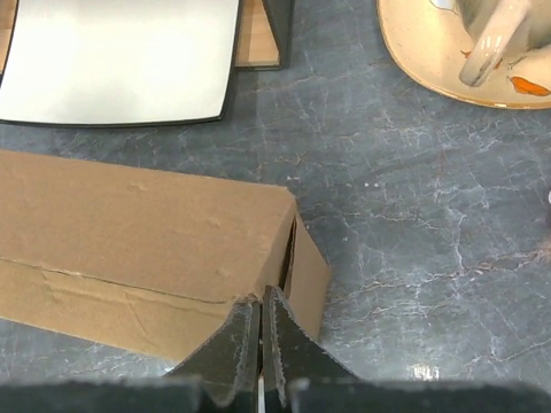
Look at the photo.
(1) Sliding the camera sideways to centre the beige saucer located at column 427, row 39, which way should it move, left or right?
Solution: Right
(2) Would shifting the gripper slightly leftward, as seen by the camera, bring it nearer to the beige mug?
Solution: No
(3) If air were blown at the beige mug from the outside inward toward the photo's middle, which way would the beige mug be pushed, right or left?
Solution: Left
(4) Suppose two copies of the paper box located at column 126, row 257 slid sideways at the same speed in opposite directions. Which way, right or left, is the one that exits the photo first going?
Solution: Left
(5) With pixel x increasing to the right, is the image centre's x minus the paper box located at column 126, row 257's x-coordinate negative or positive?
Solution: Positive
